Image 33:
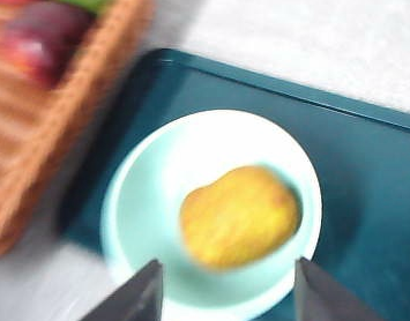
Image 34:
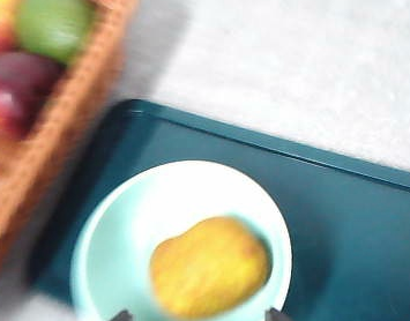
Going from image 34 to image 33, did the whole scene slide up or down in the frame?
Up
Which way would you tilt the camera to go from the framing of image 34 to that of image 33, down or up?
Down
